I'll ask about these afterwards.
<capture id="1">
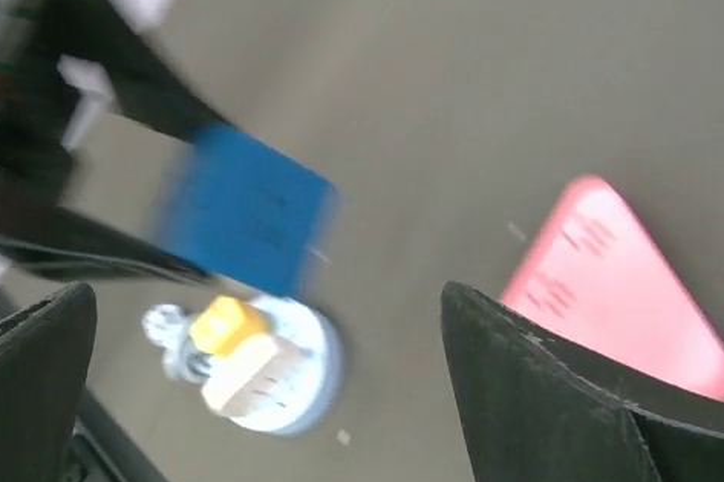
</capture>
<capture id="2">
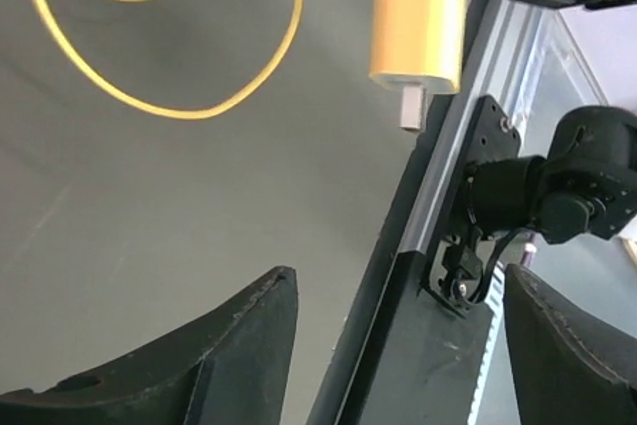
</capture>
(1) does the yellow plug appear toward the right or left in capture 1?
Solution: left
